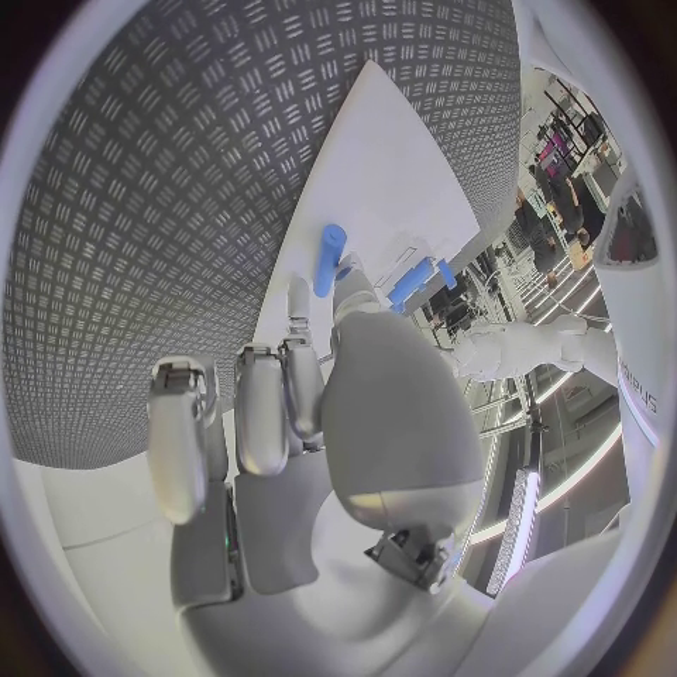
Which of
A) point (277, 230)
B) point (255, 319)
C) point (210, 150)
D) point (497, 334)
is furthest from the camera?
point (497, 334)

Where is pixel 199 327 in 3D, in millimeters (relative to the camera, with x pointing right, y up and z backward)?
(-97, 6, -118)

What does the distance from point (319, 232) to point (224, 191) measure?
0.061 meters

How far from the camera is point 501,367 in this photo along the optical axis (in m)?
0.333

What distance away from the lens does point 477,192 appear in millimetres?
162

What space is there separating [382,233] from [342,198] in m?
0.060

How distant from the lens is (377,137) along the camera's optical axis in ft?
0.234

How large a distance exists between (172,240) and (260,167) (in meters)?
0.046

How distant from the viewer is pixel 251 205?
73mm

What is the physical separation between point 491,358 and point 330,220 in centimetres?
44.7

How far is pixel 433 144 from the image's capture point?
0.086m

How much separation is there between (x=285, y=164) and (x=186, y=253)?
5.6 cm

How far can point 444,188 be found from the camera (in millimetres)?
129

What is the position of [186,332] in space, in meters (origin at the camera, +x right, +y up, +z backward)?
(-0.104, 0.003, -0.112)

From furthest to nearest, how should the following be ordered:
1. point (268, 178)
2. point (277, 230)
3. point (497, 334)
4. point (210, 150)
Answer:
point (497, 334) > point (277, 230) > point (268, 178) > point (210, 150)

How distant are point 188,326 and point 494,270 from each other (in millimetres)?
986

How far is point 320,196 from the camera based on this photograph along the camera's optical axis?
3.51 inches

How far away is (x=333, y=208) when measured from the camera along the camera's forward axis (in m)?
0.100

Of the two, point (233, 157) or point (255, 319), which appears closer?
point (233, 157)

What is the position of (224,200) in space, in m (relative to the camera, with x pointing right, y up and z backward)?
(-0.045, 0.046, -0.064)

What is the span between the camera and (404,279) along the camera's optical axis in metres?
0.207

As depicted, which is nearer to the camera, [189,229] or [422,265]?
[189,229]

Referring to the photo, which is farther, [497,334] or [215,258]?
[497,334]
